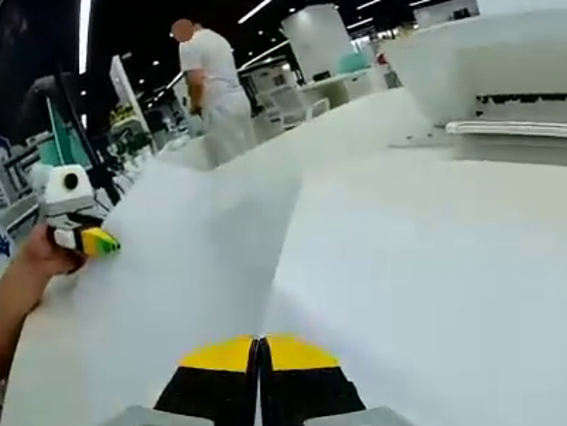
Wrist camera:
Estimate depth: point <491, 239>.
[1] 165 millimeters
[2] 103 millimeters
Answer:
1
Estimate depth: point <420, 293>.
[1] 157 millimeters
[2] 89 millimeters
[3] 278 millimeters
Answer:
1
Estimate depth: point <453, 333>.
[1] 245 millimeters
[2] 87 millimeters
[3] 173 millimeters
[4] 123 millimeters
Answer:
4
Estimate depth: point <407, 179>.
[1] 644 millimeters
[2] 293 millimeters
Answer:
2
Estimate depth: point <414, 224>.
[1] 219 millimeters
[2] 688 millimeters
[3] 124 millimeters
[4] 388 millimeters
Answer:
1
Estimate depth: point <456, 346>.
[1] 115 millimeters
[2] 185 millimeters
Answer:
1
